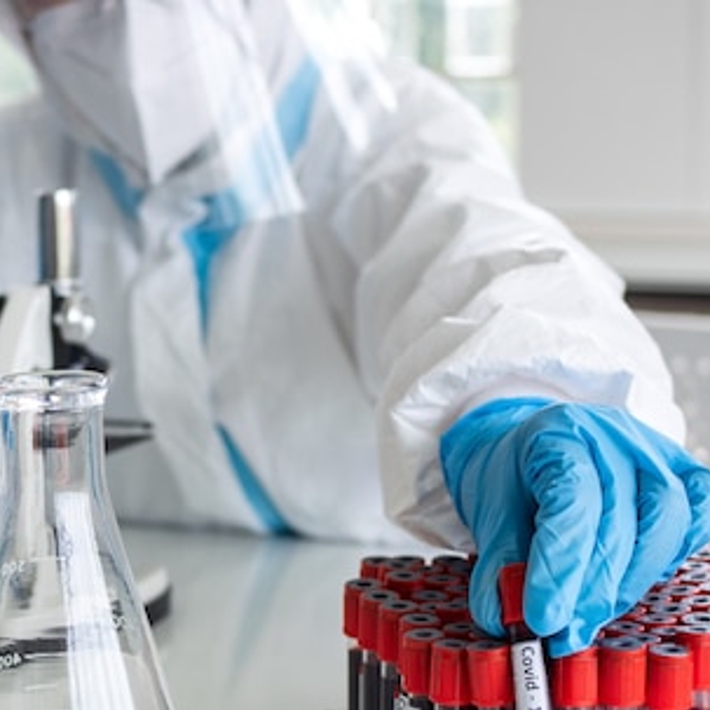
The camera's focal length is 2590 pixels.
the depth at the large empty erlenmexer flask at [59, 701]?

874 millimetres

Depth to the blue latex glove at [575, 511], please.

934 millimetres

Between the blue latex glove at [575, 511] and point [237, 678], how far is it?

281 millimetres

distance from camera to point [439, 172]?

1386 millimetres

what is distance of point [521, 294] to the camera

1178 millimetres

1900 millimetres: is point [237, 678] farther than that from the camera?

No

If I'm looking through this camera, how far away is point [146, 43]?

1341 millimetres

